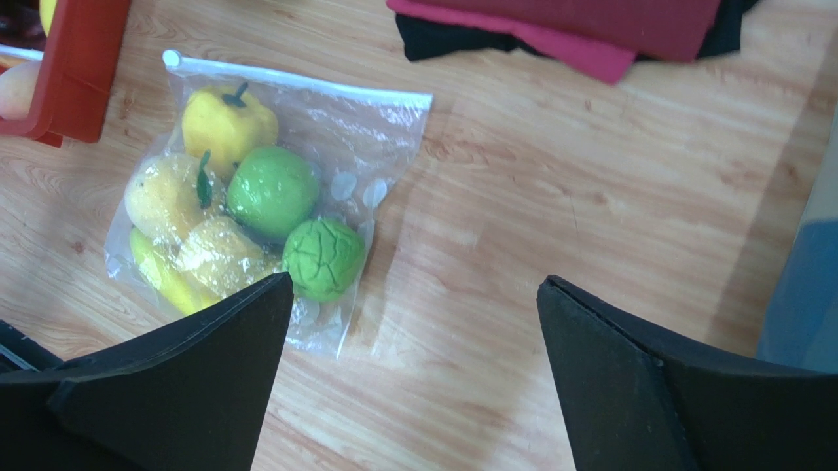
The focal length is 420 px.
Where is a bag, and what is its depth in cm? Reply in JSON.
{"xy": [257, 188], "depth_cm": 35.4}
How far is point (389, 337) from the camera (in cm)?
38.1
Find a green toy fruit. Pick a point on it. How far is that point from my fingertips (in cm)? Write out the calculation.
Where the fingertips would meet: pixel (411, 282), depth ≈ 14.9 cm
Green toy fruit: pixel (324, 256), depth ≈ 33.8 cm
Ahead = object depth - fingertip depth = 33.8 - 14.9 = 18.9 cm
Right of the fingertips ≈ -7.1 cm
Down from the fingertips ≈ 0.0 cm
Straight-line distance = √(ahead² + right² + down²) = √(18.9² + (-7.1)² + 0.0²) = 20.2 cm
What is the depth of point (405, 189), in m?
0.396
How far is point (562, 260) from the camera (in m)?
0.357
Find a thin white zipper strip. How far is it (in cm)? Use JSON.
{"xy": [179, 64], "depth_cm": 46.3}
